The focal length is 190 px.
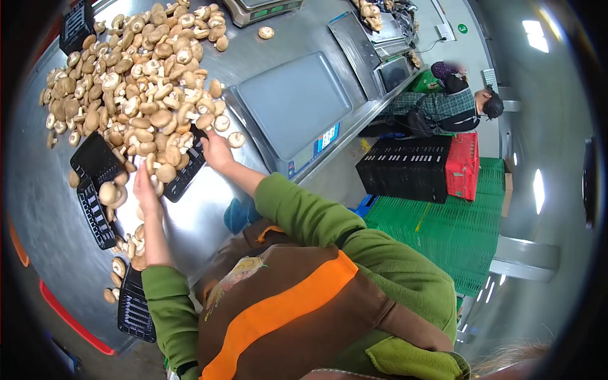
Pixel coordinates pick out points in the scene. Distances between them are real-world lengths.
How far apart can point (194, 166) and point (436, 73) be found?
1374 millimetres

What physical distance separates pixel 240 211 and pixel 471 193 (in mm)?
1702

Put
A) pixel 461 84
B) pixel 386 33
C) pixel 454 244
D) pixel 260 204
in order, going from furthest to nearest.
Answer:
pixel 454 244 > pixel 461 84 > pixel 386 33 > pixel 260 204

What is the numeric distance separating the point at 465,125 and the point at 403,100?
1.610ft

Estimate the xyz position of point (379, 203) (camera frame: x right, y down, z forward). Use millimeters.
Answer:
(789, 203, 1881)

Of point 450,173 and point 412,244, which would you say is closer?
point 450,173

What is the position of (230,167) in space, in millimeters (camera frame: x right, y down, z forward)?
(-163, -38, 415)

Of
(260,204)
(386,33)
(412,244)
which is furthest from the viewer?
(412,244)

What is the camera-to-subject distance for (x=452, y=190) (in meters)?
1.35

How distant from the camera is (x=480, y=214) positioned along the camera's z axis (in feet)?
3.68

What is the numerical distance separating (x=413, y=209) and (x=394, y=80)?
3.752 feet

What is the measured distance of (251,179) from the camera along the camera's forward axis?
1.332 feet

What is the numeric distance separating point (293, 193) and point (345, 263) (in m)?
0.20

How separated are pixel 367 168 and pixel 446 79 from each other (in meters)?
1.14

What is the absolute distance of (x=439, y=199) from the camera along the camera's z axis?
1442 millimetres

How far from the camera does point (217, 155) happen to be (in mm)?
420

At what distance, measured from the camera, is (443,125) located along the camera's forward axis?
1011mm

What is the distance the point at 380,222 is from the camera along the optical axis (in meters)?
1.69

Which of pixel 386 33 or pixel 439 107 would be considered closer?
pixel 386 33

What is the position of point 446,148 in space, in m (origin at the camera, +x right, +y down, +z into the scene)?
(1.271, -0.311, 1.353)

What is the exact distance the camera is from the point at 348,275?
17.9cm

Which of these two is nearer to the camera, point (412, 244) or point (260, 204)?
point (260, 204)

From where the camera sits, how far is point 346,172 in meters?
1.82
